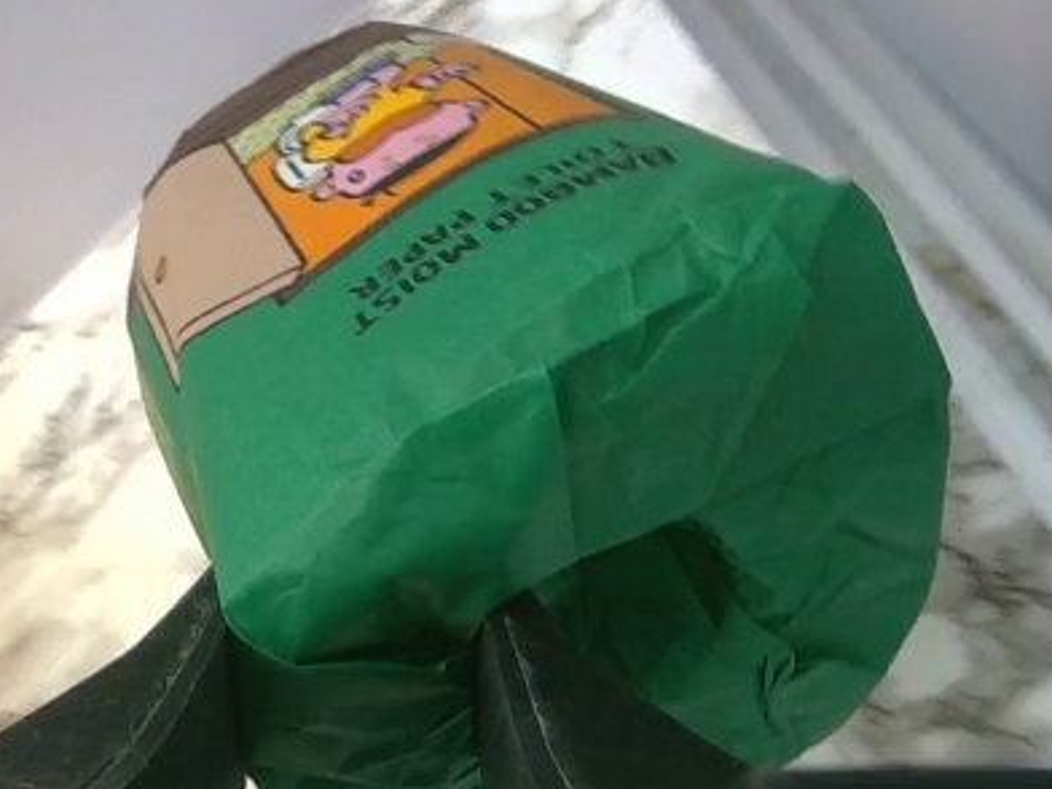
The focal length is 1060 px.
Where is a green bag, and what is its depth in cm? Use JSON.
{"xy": [489, 336], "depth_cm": 11.2}
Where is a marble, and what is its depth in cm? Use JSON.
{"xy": [22, 527], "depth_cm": 51.2}
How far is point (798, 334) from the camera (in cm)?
11.8
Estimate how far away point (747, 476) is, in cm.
12.8
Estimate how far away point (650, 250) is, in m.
0.110
